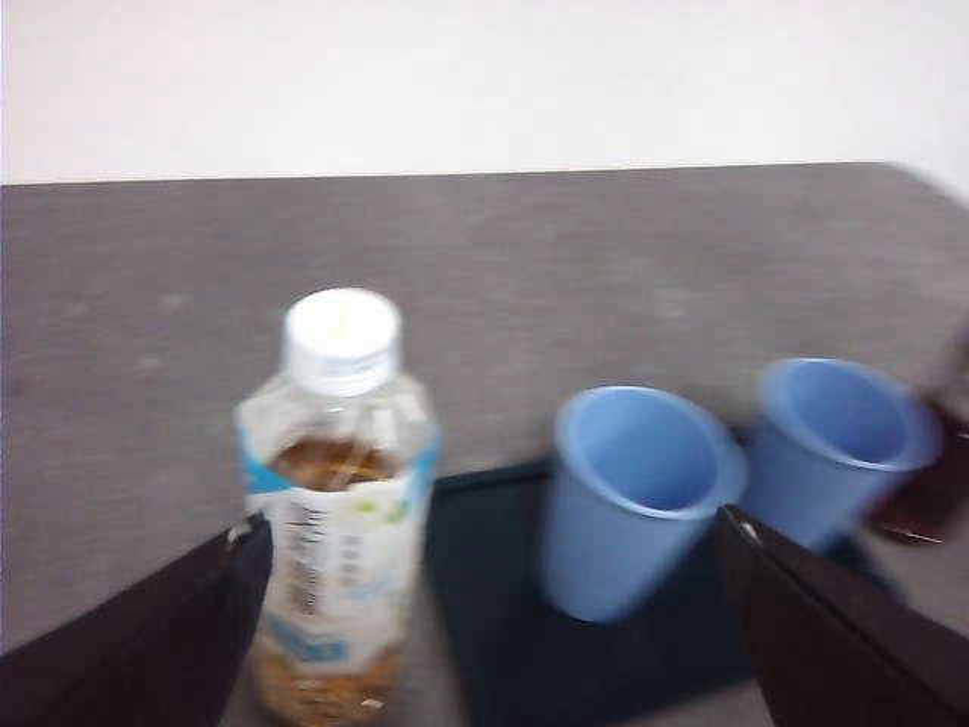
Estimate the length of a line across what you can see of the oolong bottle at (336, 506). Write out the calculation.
True span: about 5.3 cm
Opposite edges: (266, 512), (427, 500)
Apparent span = sqrt((427 - 266)^2 + (512 - 500)^2) = 161 px
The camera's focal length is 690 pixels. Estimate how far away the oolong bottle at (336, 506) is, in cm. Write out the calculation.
Distance from the camera = focal length * true span / apparent span = 690 * 5.3 / 161 = 22.7 cm
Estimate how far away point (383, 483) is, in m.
0.210
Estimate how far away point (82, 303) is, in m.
0.506
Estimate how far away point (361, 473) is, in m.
0.208
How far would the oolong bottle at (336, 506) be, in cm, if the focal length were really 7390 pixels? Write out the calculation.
Distance from the camera = focal length * true span / apparent span = 7390 * 5.3 / 161 = 243.3 cm
